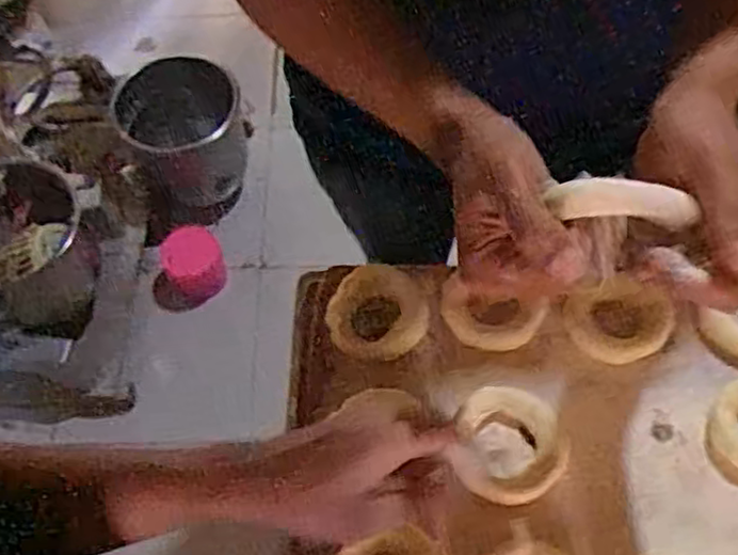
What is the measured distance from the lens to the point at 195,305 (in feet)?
5.39

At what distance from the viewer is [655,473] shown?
0.54 meters

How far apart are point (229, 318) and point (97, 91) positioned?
57.9cm

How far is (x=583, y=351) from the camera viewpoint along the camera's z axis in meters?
0.57

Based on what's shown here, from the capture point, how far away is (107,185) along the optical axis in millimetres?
1634

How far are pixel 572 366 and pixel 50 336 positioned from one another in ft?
3.77

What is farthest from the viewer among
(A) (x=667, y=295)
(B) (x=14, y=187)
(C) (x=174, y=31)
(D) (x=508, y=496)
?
(C) (x=174, y=31)

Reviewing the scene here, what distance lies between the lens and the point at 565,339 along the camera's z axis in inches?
22.72

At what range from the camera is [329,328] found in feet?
1.96

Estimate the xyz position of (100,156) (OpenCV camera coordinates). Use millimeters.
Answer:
(-571, -258, 1611)

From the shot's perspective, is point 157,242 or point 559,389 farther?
point 157,242

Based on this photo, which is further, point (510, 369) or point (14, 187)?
point (14, 187)

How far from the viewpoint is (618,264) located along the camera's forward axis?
42.0 centimetres

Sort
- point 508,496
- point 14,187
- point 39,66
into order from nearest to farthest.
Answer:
point 508,496, point 14,187, point 39,66

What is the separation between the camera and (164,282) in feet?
5.34

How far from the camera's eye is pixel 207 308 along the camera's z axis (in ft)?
5.37

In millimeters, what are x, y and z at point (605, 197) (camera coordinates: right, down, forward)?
(121, -41, 387)

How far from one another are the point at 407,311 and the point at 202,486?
0.680 ft

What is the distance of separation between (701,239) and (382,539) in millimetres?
281

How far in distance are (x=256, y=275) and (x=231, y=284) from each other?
56 millimetres

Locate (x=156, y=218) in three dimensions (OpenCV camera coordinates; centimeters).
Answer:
(-46.4, -12.9, 165.1)

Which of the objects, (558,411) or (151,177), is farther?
(151,177)

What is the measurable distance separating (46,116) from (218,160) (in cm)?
41.0
